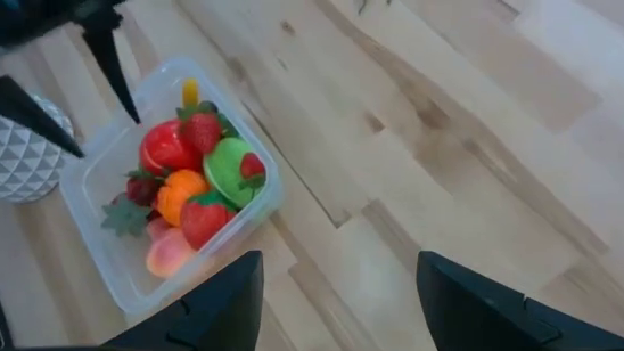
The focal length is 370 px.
**Question:** Looking at the picture, are the fingertips to the right or to the left of the red strawberry at column 200, row 125?
**Answer:** Right

**Question:** Where is the red strawberry at column 200, row 125 vertically in the frame compared to the produce at column 186, row 184, up or down?
**Answer:** Up

**Question:** Which horizontal direction, as seen in the wrist camera image, should the produce at column 186, row 184 be moved so it's aligned with the gripper?
**Answer:** Right

